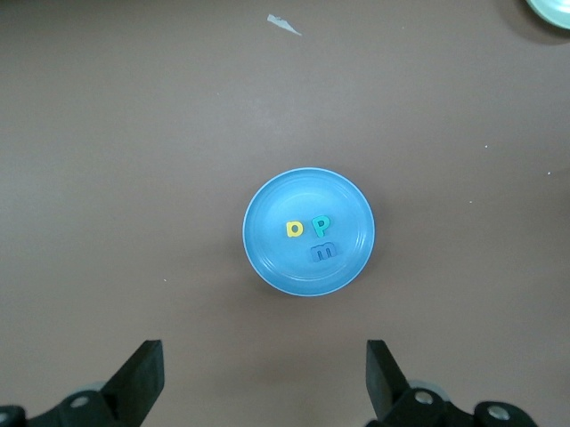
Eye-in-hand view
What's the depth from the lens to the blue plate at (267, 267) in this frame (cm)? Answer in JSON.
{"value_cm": 53.4}
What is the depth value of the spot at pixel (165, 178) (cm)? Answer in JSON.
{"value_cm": 52.8}
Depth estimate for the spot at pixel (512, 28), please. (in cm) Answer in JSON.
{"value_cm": 49.5}
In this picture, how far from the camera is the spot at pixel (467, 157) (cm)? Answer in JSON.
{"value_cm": 52.3}
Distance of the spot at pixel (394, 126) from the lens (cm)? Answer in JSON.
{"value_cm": 51.6}
